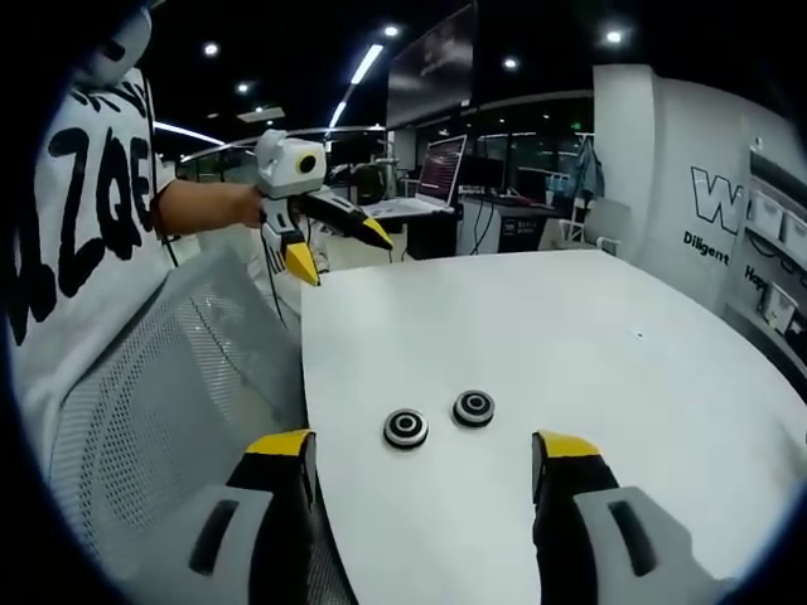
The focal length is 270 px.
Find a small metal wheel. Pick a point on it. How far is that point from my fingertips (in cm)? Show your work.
Where the fingertips would meet: pixel (421, 431), depth ≈ 12.5 cm
Small metal wheel: pixel (405, 427), depth ≈ 23.8 cm
Forward = object depth − fingertip depth = 23.8 − 12.5 = 11.3 cm
Right of the fingertips ≈ -1.2 cm
Down from the fingertips ≈ 5.1 cm
Distance = √(forward² + right² + down²) = √(11.3² + (-1.2)² + 5.1²) = 12.5 cm
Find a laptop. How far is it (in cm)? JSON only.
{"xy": [444, 154], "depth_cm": 78.1}
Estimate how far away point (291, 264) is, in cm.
24.7
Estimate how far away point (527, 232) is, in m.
2.11
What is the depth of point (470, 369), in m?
0.34
